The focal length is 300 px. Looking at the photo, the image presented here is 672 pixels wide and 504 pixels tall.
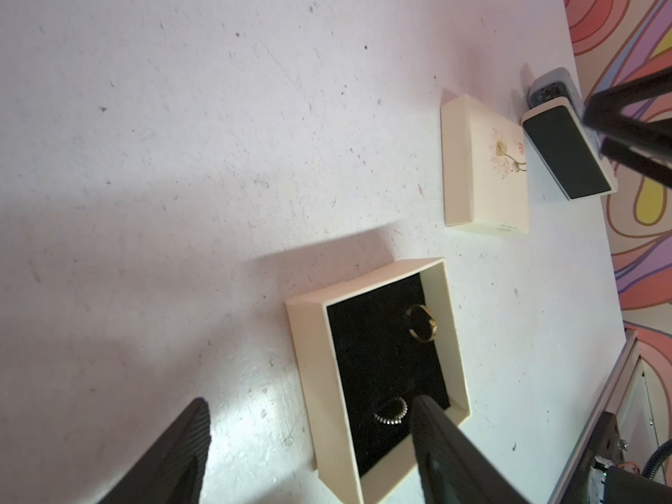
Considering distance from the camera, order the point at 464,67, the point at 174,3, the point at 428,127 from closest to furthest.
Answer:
the point at 174,3
the point at 428,127
the point at 464,67

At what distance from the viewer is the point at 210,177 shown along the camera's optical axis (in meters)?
0.121

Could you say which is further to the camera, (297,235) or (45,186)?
(297,235)

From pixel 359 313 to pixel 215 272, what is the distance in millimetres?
71

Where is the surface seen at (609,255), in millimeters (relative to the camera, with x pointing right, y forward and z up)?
(401, 478, -5)

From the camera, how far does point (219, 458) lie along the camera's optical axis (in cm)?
11.8

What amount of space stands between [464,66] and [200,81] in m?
0.229

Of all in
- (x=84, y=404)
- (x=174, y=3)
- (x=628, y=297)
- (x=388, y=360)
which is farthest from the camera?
(x=628, y=297)

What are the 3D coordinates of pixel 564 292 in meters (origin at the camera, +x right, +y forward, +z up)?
(0.253, 0.358, -0.042)

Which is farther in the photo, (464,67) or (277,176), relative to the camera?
(464,67)

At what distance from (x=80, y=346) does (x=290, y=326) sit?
8.0cm

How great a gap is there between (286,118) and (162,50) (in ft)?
0.189

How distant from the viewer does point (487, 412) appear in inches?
9.55

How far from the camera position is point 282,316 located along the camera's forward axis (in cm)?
14.0

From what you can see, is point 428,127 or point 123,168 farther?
point 428,127

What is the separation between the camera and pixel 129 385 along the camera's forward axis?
100 mm

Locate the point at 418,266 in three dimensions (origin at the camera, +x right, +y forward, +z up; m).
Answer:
(0.042, 0.160, -0.007)

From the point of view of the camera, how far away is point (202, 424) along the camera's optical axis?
87 mm

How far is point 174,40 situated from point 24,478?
152mm

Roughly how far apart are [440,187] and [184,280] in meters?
0.184

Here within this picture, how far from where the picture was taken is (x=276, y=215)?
139 mm

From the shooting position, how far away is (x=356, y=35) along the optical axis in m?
0.181

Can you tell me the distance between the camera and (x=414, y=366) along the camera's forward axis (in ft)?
0.558
